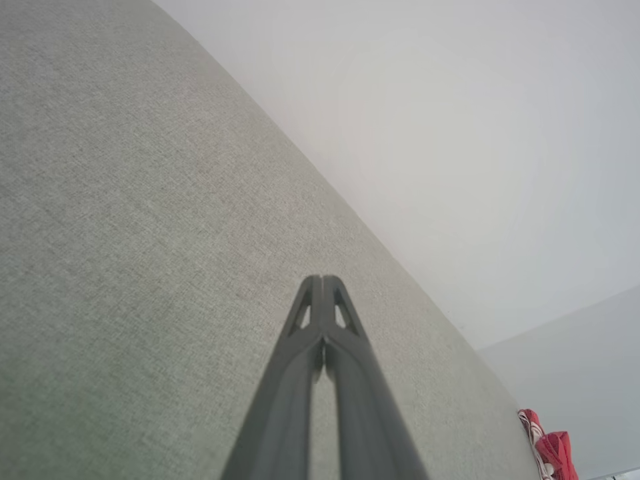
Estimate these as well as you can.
Quick one: depth of the surface at (23, 343)?
A. 5.2 centimetres B. 8.3 centimetres C. 13.4 centimetres
C
Quick one: depth of the surface at (182, 406)?
A. 10.4 centimetres B. 16.5 centimetres
B
Quick one: depth of the surface at (73, 434)?
A. 6.6 centimetres B. 13.2 centimetres
B
